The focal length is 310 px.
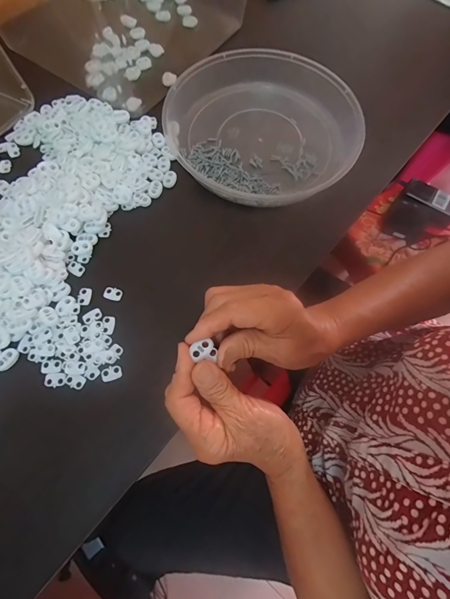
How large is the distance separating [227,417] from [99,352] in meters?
0.148

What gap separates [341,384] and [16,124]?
519mm

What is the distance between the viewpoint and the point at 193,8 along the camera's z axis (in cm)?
48.8

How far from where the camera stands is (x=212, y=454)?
218 millimetres

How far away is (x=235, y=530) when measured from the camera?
442 millimetres

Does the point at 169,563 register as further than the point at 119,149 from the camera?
Yes

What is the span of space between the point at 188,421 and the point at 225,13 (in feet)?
1.977

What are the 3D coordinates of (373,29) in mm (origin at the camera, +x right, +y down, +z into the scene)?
(284, -516, 585)

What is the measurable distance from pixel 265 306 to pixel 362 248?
582 millimetres

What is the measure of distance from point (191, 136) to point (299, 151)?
139 millimetres

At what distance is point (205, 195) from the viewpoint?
1.189ft

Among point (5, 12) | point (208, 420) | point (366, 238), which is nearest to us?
point (208, 420)

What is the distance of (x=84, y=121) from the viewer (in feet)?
1.278

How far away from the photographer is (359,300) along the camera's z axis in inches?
11.53

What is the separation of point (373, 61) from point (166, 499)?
0.894 m

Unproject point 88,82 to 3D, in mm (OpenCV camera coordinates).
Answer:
(-186, -296, 417)

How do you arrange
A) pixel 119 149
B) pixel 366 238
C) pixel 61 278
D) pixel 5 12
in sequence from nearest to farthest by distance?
1. pixel 61 278
2. pixel 119 149
3. pixel 5 12
4. pixel 366 238

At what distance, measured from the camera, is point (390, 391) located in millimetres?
275

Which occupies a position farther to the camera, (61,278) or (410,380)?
(61,278)

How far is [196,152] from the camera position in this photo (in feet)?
1.262

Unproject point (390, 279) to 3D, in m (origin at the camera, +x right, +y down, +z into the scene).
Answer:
(0.166, -0.020, 0.308)

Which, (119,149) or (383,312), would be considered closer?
(383,312)

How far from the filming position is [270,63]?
0.414 m
